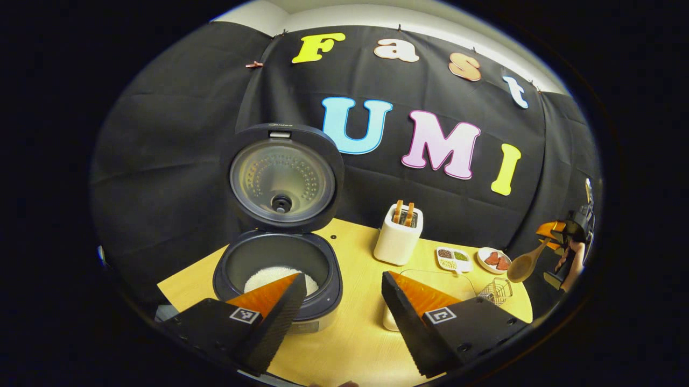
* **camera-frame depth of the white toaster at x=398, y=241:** 18.6 in
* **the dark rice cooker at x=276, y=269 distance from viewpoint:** 13.8 in
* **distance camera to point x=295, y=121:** 30.2 in
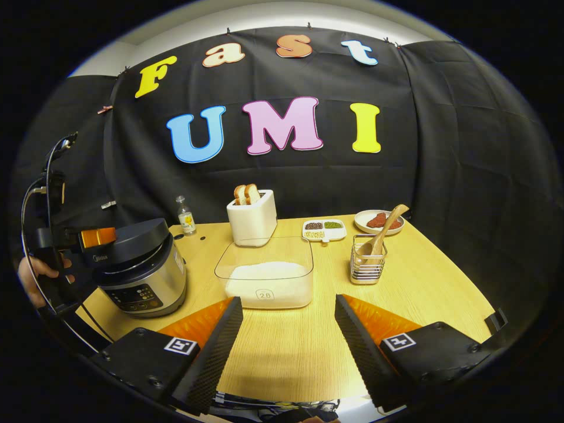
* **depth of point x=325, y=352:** 9.2 in
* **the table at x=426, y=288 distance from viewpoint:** 12.8 in
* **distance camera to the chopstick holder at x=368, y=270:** 15.2 in
